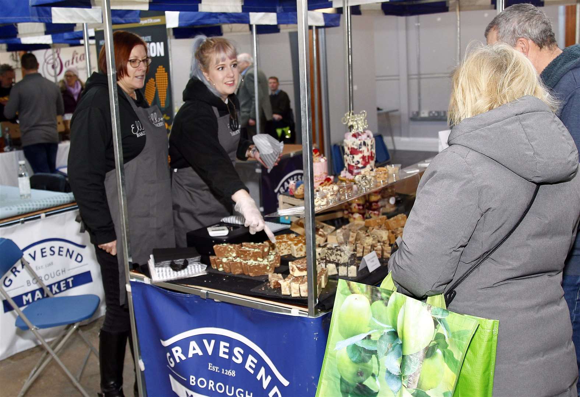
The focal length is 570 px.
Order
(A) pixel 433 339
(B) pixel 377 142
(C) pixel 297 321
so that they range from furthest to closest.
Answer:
(B) pixel 377 142 > (C) pixel 297 321 > (A) pixel 433 339

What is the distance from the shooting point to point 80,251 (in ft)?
13.5

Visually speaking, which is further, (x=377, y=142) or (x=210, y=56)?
(x=377, y=142)

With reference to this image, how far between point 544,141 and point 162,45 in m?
3.58

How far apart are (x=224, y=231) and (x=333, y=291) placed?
0.67 m

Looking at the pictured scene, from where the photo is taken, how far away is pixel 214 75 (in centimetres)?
278

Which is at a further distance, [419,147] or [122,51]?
[419,147]

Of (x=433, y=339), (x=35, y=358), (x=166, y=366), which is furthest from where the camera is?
(x=35, y=358)

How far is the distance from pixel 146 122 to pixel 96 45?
2.09 meters

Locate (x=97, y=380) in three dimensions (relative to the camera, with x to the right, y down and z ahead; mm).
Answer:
(-1177, 1112, 3482)

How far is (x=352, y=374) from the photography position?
5.44 feet

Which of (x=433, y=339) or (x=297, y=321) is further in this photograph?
(x=297, y=321)

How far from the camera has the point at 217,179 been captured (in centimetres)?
251

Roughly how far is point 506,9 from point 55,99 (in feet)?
20.6

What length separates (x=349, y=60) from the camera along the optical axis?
368cm

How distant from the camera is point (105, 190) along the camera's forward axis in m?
2.64

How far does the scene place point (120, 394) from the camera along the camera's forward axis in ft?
9.34

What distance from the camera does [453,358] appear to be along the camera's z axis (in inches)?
58.6

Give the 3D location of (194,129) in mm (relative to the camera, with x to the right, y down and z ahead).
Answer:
(-454, -326, 2697)

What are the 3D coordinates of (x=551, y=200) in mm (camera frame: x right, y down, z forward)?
(707, 4, 1544)

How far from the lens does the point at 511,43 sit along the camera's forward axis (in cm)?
226

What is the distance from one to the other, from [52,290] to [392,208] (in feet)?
8.17

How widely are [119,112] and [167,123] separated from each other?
2385mm
